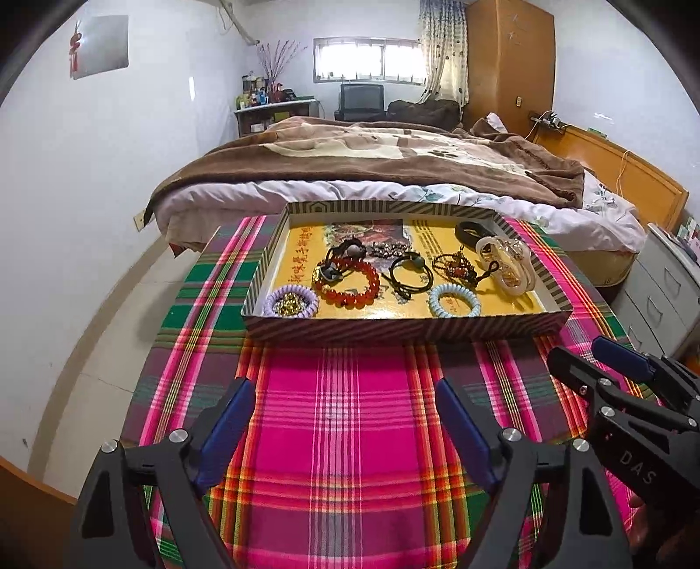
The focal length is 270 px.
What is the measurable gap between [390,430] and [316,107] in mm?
2826

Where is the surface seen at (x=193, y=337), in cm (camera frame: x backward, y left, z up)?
(-23.4, 15.2, -3.1)

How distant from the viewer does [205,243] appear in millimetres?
685

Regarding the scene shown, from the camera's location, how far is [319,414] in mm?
184

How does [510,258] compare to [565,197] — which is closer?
[510,258]

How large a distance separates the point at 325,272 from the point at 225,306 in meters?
0.112

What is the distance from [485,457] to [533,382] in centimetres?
18.2

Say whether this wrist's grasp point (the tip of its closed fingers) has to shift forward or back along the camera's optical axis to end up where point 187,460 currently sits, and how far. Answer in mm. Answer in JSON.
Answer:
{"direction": "back", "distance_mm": 70}

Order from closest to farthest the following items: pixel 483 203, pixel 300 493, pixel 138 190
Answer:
pixel 300 493
pixel 483 203
pixel 138 190

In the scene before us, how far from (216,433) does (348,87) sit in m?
2.912

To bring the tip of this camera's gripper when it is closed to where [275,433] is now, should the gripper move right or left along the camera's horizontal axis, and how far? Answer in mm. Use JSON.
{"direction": "left", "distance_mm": 51}

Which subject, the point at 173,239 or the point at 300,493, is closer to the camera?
the point at 300,493

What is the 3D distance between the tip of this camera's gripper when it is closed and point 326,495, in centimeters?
8.8

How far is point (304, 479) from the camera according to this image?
0.149m

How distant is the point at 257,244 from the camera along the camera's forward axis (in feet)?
1.158

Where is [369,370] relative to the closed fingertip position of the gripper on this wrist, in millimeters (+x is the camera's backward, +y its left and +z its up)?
(-82, -19, -17)

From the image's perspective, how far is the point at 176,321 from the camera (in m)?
0.250

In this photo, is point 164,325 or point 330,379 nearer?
point 330,379

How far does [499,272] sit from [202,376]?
12.90 inches

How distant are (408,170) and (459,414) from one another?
2.689 feet

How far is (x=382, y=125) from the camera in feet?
5.124

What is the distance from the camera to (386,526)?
0.410ft

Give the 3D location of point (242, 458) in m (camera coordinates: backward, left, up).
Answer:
(-0.157, 0.073, -0.107)

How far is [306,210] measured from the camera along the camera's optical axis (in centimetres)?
37.6

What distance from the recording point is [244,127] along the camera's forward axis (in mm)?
2030

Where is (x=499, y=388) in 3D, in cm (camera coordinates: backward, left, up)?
(-19.4, -12.9, -6.9)

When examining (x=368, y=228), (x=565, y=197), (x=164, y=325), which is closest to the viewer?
(x=164, y=325)
